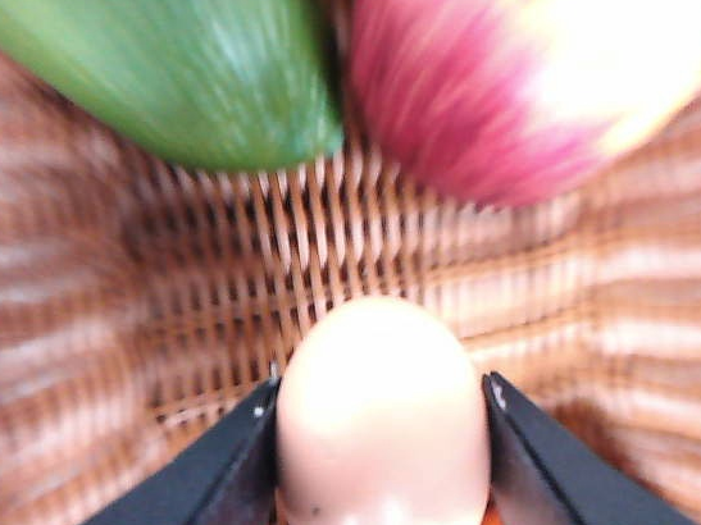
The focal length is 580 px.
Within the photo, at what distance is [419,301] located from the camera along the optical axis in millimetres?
172

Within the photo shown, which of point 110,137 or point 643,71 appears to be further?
point 110,137

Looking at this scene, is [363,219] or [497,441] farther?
[363,219]

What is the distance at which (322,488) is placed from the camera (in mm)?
96

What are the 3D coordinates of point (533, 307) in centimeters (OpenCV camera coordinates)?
(5.6, 1.4, 17.5)

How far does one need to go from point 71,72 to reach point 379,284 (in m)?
0.09

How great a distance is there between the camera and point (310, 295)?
0.17m

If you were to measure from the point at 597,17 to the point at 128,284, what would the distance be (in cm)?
13.0

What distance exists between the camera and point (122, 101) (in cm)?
11.8

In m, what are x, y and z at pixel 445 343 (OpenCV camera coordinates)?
(0.018, 0.015, 0.108)

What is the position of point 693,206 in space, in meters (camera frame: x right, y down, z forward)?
(0.085, -0.014, 0.140)

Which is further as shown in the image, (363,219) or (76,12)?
(363,219)

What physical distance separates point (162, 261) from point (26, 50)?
0.215ft

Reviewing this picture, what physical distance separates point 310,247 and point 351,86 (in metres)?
0.06

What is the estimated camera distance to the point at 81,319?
0.15m

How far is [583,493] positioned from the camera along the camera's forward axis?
0.08 m

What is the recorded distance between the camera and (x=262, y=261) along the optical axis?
0.17 meters

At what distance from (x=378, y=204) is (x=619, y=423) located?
97 mm

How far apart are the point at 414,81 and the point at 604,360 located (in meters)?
0.11

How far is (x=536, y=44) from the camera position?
96mm

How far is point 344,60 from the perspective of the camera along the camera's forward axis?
0.14 metres

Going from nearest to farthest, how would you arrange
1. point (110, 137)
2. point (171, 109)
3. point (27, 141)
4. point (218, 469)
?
point (218, 469) → point (171, 109) → point (27, 141) → point (110, 137)

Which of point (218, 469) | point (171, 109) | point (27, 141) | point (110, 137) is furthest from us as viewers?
point (110, 137)
